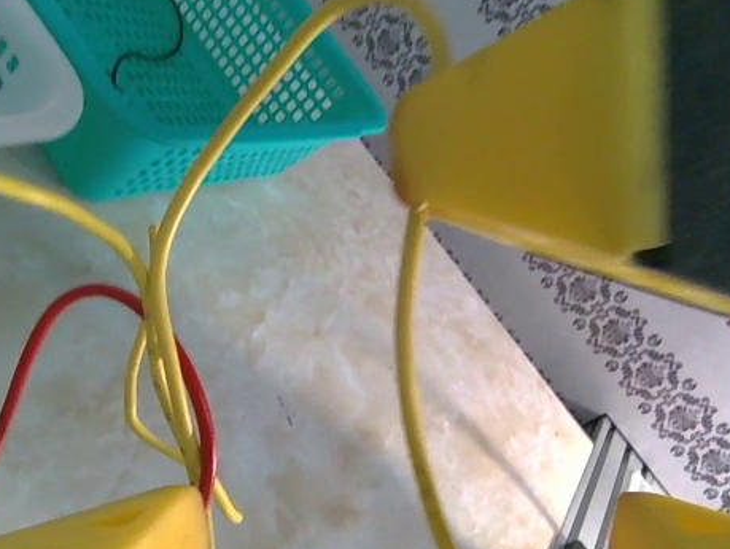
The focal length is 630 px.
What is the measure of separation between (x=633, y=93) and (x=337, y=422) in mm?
387

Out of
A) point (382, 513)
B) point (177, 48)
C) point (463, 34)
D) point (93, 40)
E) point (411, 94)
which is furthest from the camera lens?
point (463, 34)

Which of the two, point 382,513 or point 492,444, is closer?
point 382,513

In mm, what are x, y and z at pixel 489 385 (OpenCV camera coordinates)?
(117, 105, 581)

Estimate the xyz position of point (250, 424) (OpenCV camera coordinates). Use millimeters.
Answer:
(-70, 92, 386)

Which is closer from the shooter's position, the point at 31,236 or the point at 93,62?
the point at 93,62

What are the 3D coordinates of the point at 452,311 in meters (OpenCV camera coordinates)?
(0.087, 0.036, 0.617)

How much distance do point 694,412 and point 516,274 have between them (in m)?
0.245

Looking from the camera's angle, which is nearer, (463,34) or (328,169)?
(328,169)

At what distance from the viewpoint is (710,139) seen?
6.8 cm

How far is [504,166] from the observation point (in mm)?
80

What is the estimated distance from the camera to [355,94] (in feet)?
1.699

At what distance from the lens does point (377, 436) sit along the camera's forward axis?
0.449 m

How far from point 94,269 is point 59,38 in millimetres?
129

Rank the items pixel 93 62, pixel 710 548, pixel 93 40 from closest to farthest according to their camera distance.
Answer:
1. pixel 710 548
2. pixel 93 62
3. pixel 93 40

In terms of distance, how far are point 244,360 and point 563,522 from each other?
0.326 meters

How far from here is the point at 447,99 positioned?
0.085 m

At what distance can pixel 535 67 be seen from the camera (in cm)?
7.7

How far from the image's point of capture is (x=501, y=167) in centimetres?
8.0

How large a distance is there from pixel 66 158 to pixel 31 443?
17.0 cm

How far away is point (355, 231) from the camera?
584mm

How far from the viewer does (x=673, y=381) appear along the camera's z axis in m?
0.655

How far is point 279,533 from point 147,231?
0.693ft
